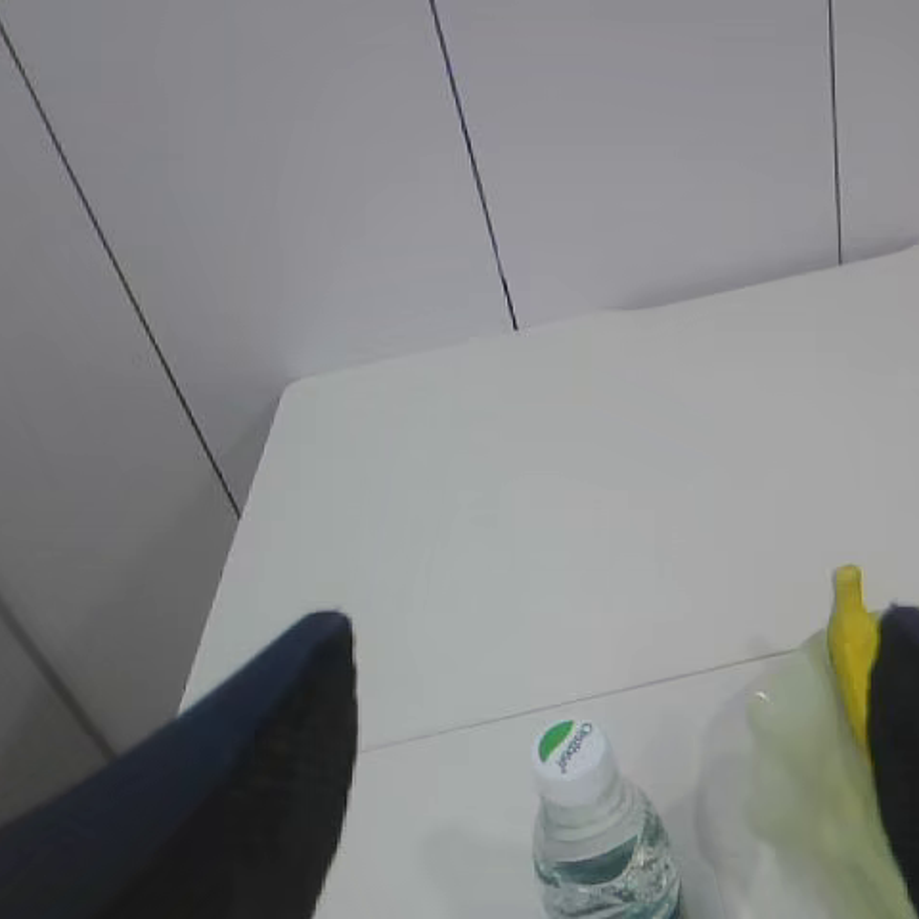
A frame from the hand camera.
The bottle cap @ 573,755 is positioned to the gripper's left.
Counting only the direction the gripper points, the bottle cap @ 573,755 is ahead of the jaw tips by 19.7 centimetres.
